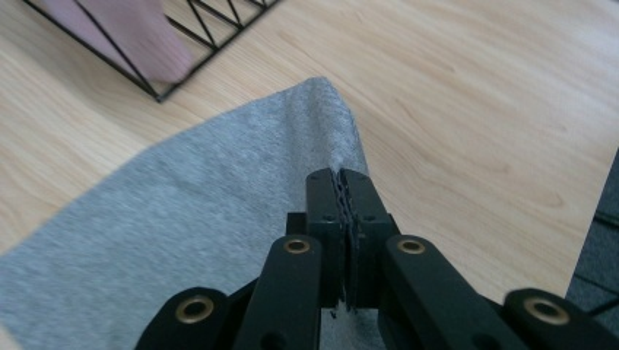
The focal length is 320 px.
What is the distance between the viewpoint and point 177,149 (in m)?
0.215

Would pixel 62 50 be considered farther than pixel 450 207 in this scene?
Yes

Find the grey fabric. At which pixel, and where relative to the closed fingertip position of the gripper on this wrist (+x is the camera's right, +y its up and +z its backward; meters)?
(221, 219), offset (-0.065, -0.022, -0.091)

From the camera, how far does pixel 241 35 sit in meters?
0.271

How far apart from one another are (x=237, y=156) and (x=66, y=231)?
4.47 inches

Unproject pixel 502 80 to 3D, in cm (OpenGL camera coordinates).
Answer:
(16.4, 7.9, -26.7)

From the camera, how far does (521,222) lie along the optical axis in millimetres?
218

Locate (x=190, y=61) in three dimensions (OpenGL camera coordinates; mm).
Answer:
(-91, 87, -244)

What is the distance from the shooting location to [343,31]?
279 mm

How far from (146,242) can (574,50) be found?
0.384 meters

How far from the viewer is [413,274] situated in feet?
0.198

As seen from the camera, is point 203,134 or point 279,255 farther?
point 203,134

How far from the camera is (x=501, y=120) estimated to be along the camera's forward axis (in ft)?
0.823

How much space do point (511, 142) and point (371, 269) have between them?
0.731ft

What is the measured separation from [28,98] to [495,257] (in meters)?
0.353

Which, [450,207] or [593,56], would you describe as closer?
[450,207]

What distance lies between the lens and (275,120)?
8.81 inches

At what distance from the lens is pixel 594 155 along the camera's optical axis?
24.2 centimetres
